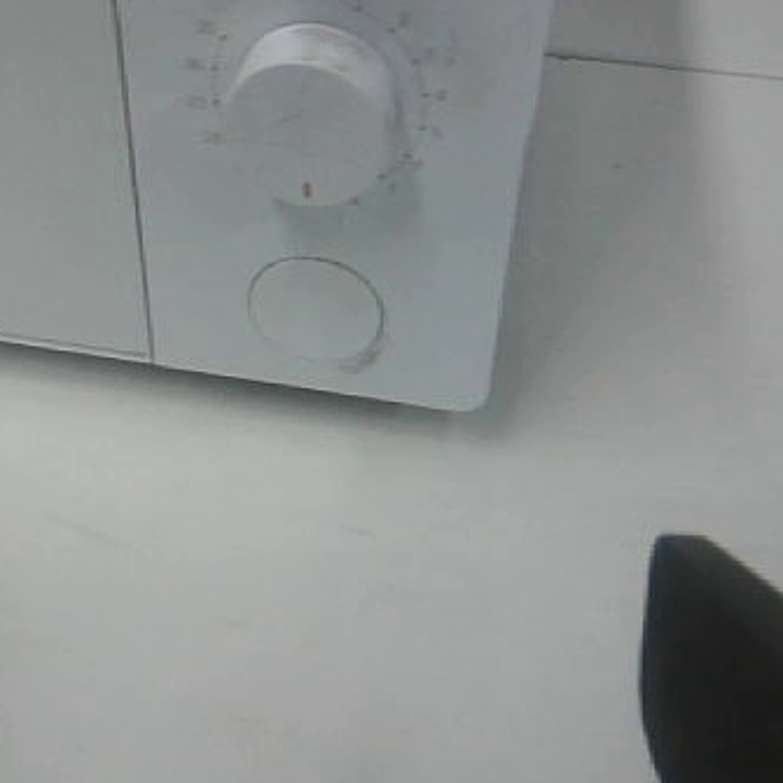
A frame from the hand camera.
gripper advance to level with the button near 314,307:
18.1 cm.
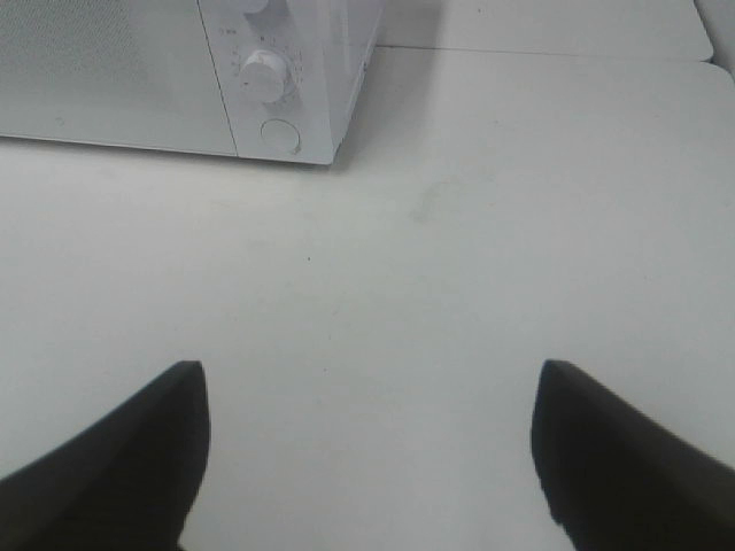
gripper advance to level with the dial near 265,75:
37.3 cm.
